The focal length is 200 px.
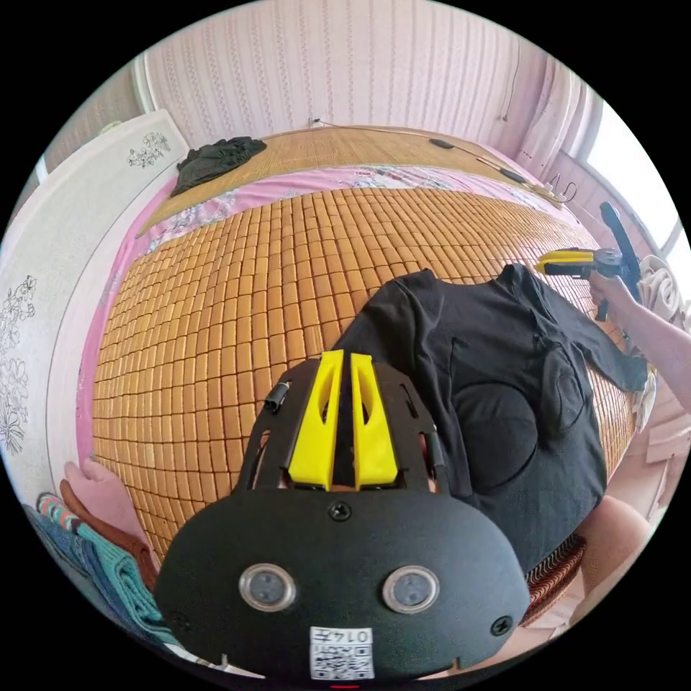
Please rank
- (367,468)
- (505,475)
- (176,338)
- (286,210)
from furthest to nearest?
(286,210), (176,338), (505,475), (367,468)

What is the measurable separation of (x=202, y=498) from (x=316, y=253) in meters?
0.406

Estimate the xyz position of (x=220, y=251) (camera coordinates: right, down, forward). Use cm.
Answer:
(-26.2, -20.6, 33.4)

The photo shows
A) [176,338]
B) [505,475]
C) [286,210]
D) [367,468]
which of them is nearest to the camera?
[367,468]

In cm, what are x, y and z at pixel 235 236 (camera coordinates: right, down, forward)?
(-24.0, -24.5, 34.8)

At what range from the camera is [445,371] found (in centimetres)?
24.1

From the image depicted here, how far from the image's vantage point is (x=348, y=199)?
0.389 m

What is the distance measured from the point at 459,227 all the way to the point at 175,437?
0.648 metres

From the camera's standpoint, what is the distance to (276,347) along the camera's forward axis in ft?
0.841

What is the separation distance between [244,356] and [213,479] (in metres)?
0.168

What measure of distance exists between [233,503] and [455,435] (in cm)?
22.8

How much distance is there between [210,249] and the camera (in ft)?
1.122

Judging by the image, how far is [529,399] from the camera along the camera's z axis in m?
0.220

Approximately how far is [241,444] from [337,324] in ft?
0.642

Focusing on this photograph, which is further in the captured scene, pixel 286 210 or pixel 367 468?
pixel 286 210

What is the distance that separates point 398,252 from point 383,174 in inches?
14.87

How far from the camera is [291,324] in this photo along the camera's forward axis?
0.879 ft

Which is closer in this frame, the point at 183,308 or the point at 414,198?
the point at 183,308

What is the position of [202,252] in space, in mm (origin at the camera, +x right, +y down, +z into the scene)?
(-319, -218, 340)

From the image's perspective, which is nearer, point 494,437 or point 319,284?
point 494,437

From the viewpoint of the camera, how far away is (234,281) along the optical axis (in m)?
0.299

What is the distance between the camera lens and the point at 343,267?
30.6 centimetres

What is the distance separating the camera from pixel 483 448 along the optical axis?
0.194 metres
